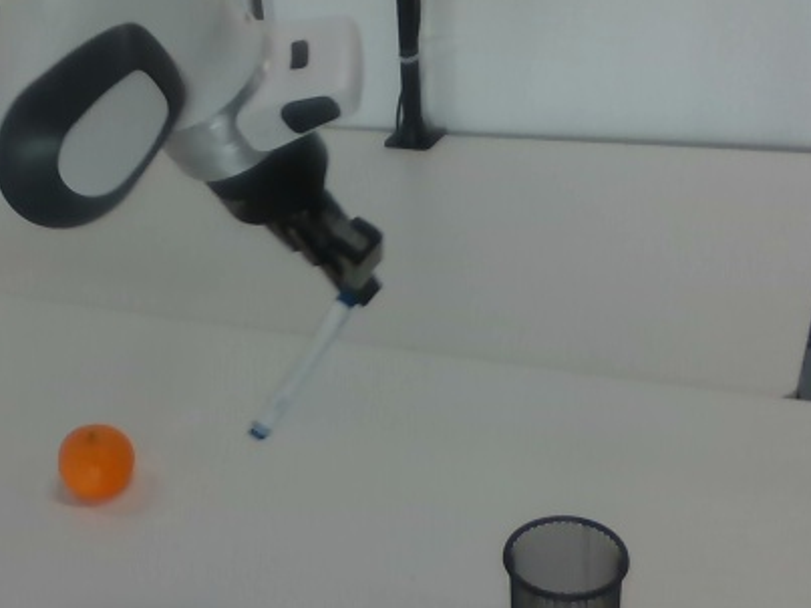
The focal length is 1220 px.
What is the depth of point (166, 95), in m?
0.63
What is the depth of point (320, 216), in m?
0.77
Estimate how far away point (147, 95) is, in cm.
62.6
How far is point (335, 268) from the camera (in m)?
0.82
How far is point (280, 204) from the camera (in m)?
0.75
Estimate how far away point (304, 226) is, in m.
0.78
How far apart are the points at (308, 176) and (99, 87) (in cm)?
18.0
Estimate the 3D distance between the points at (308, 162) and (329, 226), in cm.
4.7
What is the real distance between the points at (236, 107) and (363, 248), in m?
0.13
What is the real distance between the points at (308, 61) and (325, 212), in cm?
11.0
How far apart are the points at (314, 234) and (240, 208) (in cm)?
5.7
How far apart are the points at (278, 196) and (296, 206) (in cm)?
1.6
